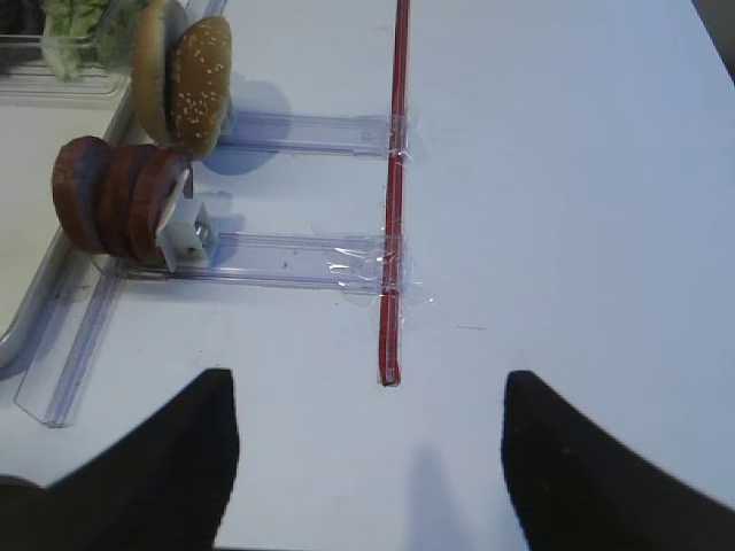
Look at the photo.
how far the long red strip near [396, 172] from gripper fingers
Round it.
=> 29 cm.
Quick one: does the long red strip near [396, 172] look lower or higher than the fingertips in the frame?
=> Higher.
